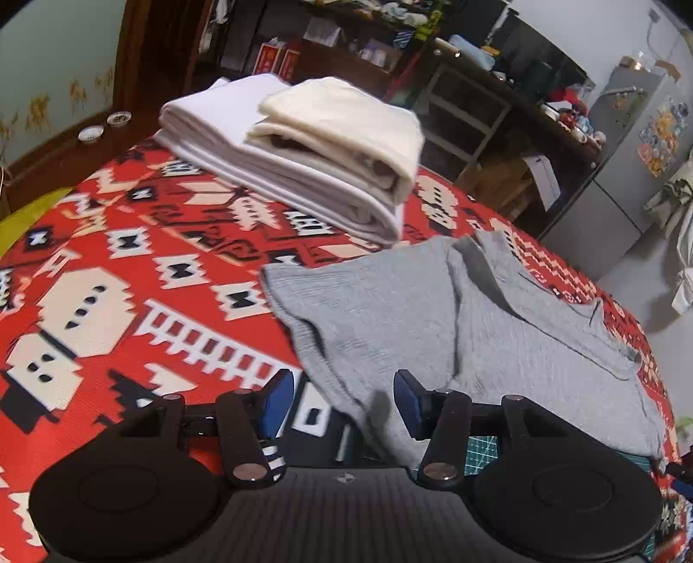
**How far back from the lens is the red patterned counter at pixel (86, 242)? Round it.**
approx. 17 centimeters

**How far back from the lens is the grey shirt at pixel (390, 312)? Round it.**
approx. 23 centimeters

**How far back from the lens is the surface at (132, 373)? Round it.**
approx. 13 centimeters

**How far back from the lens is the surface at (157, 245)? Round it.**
approx. 19 centimeters

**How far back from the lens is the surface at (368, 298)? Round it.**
approx. 23 centimeters

